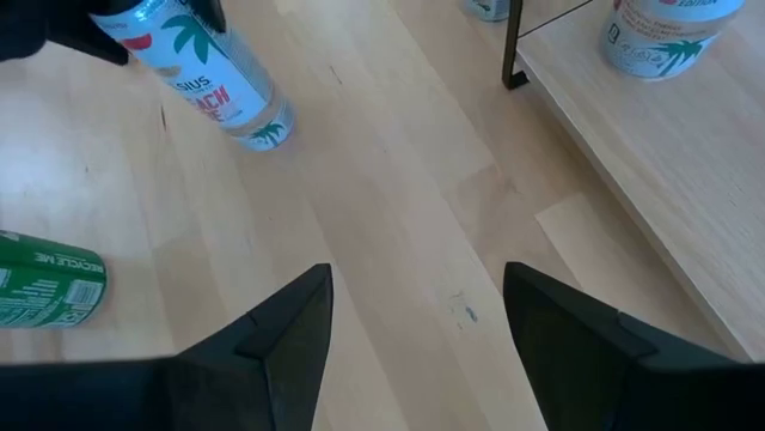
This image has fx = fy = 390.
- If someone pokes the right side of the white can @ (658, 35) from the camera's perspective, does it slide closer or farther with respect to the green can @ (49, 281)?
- closer
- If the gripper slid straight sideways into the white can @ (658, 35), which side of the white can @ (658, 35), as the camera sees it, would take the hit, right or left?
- left
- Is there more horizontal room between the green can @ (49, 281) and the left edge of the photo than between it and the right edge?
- no
